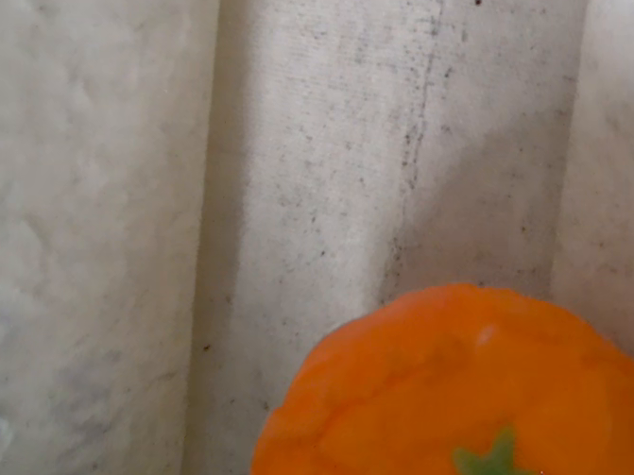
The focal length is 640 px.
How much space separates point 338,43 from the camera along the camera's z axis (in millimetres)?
123

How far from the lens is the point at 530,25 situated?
105 millimetres

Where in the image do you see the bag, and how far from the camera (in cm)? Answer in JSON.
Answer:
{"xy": [404, 33], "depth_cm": 11.6}

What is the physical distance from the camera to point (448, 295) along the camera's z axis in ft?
0.293

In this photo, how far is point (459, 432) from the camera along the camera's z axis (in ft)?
0.259

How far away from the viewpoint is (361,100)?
4.84 inches

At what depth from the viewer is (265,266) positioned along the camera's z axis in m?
0.140
